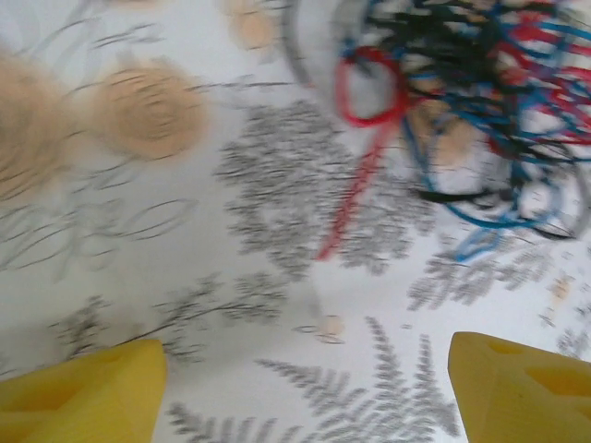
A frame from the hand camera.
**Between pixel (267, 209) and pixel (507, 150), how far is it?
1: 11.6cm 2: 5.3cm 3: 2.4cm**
1

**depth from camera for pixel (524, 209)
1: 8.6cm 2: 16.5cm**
2

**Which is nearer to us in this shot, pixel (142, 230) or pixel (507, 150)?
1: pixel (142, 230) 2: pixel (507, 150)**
1

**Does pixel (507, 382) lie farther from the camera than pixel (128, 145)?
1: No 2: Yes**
1

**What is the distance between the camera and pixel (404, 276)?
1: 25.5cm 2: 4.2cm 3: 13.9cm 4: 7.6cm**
3

